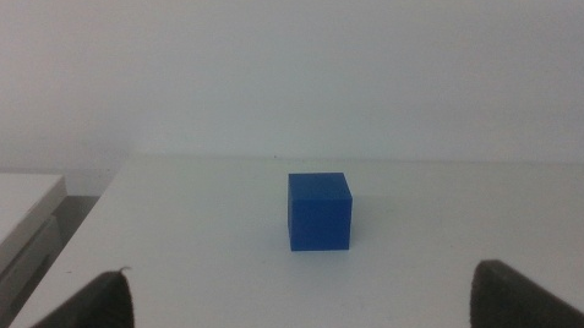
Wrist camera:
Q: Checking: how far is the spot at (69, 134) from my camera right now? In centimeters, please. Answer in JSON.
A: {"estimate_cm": 62.8}
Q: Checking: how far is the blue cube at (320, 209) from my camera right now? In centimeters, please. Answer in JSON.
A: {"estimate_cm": 44.3}
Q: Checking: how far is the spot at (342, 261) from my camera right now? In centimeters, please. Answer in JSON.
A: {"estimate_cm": 45.7}
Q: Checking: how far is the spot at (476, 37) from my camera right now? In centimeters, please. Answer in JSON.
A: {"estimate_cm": 57.7}
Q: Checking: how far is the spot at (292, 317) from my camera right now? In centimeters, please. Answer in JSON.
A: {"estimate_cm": 39.6}
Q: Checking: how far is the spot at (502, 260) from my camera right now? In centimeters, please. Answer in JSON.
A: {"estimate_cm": 46.4}
